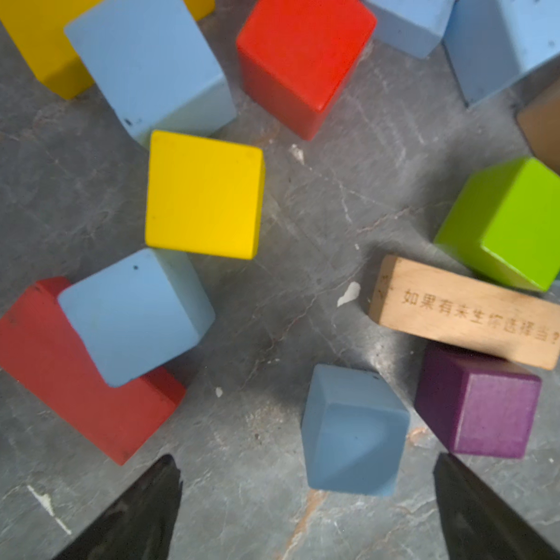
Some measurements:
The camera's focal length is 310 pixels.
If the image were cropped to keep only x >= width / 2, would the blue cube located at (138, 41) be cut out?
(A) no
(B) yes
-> (B) yes
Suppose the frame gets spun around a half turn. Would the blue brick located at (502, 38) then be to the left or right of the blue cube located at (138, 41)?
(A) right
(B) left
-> (B) left
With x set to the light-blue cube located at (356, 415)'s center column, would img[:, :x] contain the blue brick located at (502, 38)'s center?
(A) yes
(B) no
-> (B) no
